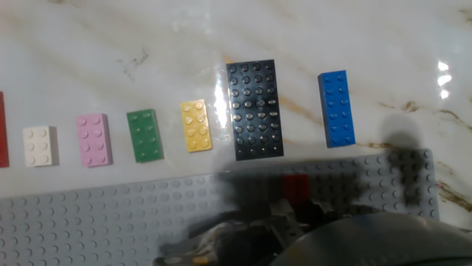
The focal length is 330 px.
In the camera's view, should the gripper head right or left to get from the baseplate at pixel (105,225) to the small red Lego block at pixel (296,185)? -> right
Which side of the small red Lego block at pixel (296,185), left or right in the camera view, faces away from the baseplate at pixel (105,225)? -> right
